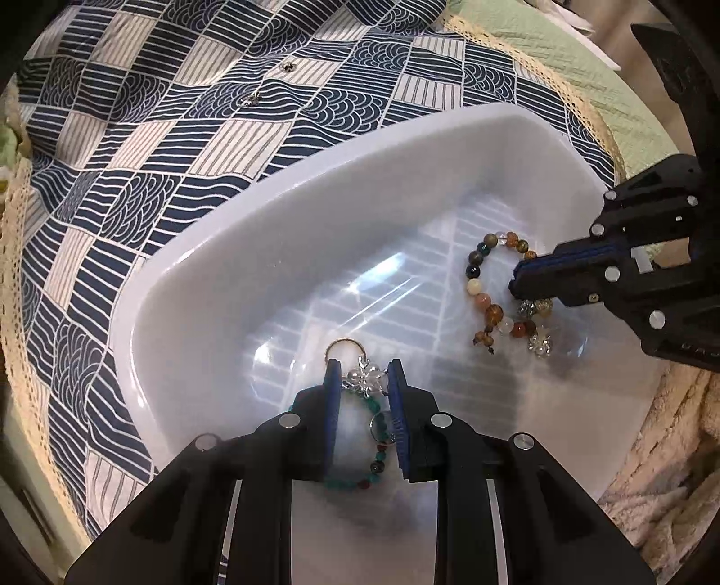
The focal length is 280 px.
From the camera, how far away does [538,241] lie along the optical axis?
183 millimetres

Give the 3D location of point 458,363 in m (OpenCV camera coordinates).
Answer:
(0.059, 0.038, 0.153)

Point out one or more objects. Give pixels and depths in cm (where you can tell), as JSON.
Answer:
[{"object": "navy-and-white patterned cloth", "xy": [189, 149], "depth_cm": 18.8}, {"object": "white tray", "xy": [315, 189], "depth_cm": 10.1}, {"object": "white tub", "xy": [279, 216], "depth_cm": 10.1}, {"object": "green bracelet", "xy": [374, 468]}]

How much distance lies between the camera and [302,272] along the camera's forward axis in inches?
5.45

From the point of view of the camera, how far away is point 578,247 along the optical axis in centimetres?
9.2

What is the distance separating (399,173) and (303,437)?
0.118 m

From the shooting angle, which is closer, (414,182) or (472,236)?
(414,182)

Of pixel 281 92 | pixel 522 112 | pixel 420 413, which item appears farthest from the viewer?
pixel 281 92

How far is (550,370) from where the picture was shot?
0.511 ft

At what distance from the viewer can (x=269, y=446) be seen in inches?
2.59

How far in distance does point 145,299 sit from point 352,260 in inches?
4.39

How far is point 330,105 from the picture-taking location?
0.211m

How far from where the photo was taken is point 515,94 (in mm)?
235

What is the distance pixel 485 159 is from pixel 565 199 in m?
0.068

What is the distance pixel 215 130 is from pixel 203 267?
0.632 ft

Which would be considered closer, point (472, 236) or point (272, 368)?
point (272, 368)

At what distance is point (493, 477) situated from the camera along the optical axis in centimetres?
6.0

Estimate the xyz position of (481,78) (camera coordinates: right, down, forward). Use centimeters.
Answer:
(15.5, -27.8, 24.0)
